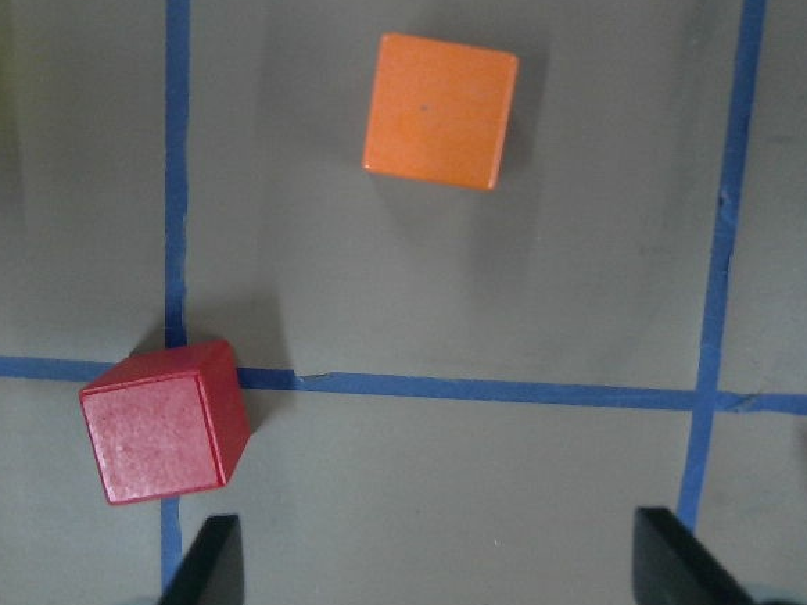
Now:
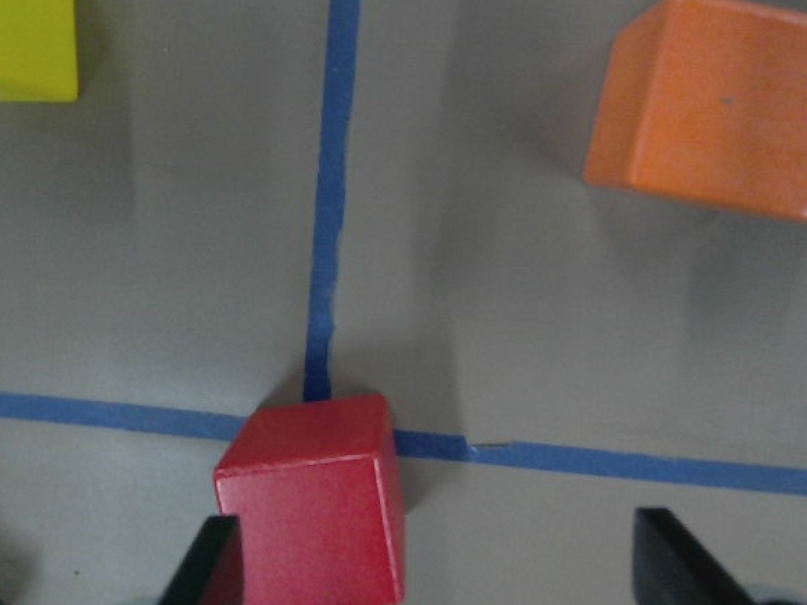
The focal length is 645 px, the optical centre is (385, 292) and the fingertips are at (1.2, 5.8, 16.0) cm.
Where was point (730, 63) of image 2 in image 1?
[424, 81]
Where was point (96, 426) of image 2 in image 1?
[2, 376]
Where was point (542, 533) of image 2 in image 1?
[357, 443]
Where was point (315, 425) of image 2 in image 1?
[167, 361]
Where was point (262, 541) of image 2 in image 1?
[118, 442]
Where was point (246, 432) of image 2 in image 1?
[114, 369]
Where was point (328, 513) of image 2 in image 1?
[165, 418]
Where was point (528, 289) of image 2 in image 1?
[334, 253]
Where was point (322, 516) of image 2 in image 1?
[162, 421]
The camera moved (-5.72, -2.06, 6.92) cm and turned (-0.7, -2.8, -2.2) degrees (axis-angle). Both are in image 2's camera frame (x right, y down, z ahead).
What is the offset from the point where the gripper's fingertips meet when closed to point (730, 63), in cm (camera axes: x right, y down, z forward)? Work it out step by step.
In image 1: (424, 81)
Lens distortion: small
Without the rotation = (424, 81) rotated by (0.7, 2.8, 2.2) degrees = (464, 74)
Shift in x = 464 − 730 = -266 px
Pixels from centre = 464 − 385 = 79 px
Depth = (focal length × move right − pixels from centre × move ahead) ÷ shift = (645 × (-5.72) − 79 × 6.92) ÷ (-266) = (-3689.4 − 546.68) ÷ (-266) = -4236.08 ÷ (-266) = 15.9 cm
Right of the camera = (x − centre x) × depth ÷ focal length = (730 − 385) × 15.9 ÷ 645 = 8.5 cm
Down from the camera = (y − centre y) × depth ÷ focal length = (63 − 292) × 15.9 ÷ 645 = -5.6 cm
Offset = (right, down, depth) − fingertips = (8.5, -5.6, 15.9) − (1.2, 5.8, 16.0) = (7.3, -11.4, -0.1) cm
Is that point where the fingertips would close? no
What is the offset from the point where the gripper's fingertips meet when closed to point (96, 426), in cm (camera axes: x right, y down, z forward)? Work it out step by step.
In image 1: (2, 376)
Lens distortion: small
Without the rotation = (2, 376) rotated by (0.7, 2.8, 2.2) degrees = (41, 352)
Shift in y = 352 − 426 = -74 px
Pixels from centre = 352 − 292 = 60 px
Depth = (focal length × move down − pixels from centre × move ahead) ÷ shift = (645 × (-2.06) − 60 × 6.92) ÷ (-74) = (-1328.7 − 415.2) ÷ (-74) = -1743.9 ÷ (-74) = 23.6 cm
Right of the camera = (x − centre x) × depth ÷ focal length = (96 − 385) × 23.6 ÷ 645 = -10.6 cm
Down from the camera = (y − centre y) × depth ÷ focal length = (426 − 292) × 23.6 ÷ 645 = 4.9 cm
Offset = (right, down, depth) − fingertips = (-10.6, 4.9, 23.6) − (1.2, 5.8, 16.0) = (-11.8, -0.9, 7.6) cm
Is that point where the fingertips would close? no
